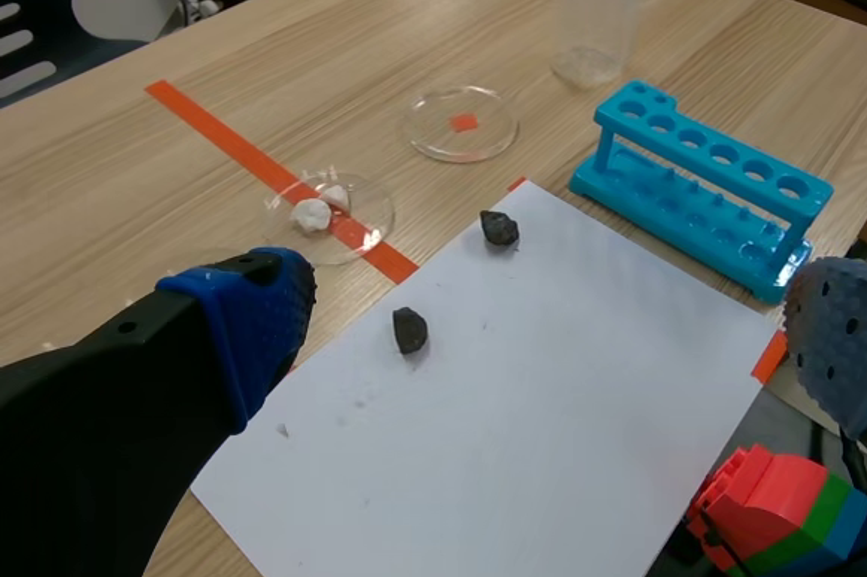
Question: The blue tube rack located at column 740, row 243 width? Tell me briefly.
Answer: Something like 76 mm.

Question: Please estimate the real-world length of the blue tube rack located at column 740, row 243, taking its longest visible dimension. Tell me briefly.
Answer: around 161 mm

Question: how far the petri dish located at column 458, row 124 from the blue tube rack located at column 740, row 243
Tell me briefly.
Answer: Approximately 234 mm.

